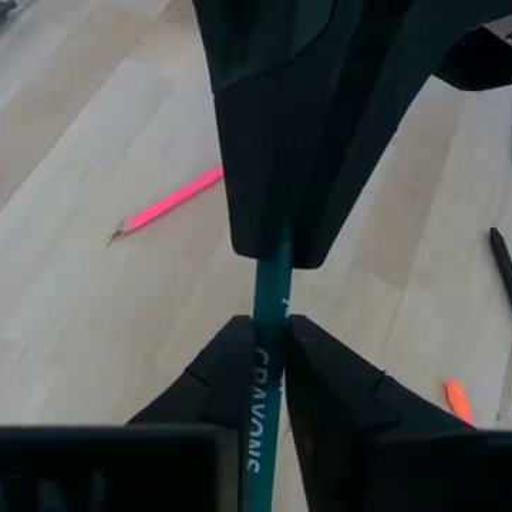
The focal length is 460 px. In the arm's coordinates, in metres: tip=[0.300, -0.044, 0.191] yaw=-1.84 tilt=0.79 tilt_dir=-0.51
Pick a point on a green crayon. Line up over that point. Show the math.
Green crayon: at (272, 290)
Spot straight below the gripper: (173, 418)
Offset right in the image ~ -0.005 m (measured parallel to the ground, though from here the point appears right of the landing spot)
Offset up in the image ~ 0.007 m
Image right, in the arm's axes = (cos(yaw), sin(yaw)) = (cos(-1.84), sin(-1.84)) = (-0.266, -0.964)
Image up, in the arm's axes = (-sin(yaw), cos(yaw)) = (0.964, -0.266)
Move = offset right * image right + offset up * image up = -0.005 * (-0.266, -0.964) + 0.007 * (0.964, -0.266) = (0.008, 0.003) m
Target = tip + move = (0.300, -0.044) + (0.008, 0.003) = (0.308, -0.041) m
Length of the move = sqrt(0.008**2 + 0.003**2) = 0.009 m
Lined up before moving (within 0.02 m)? 0.009 < 0.02, so yes
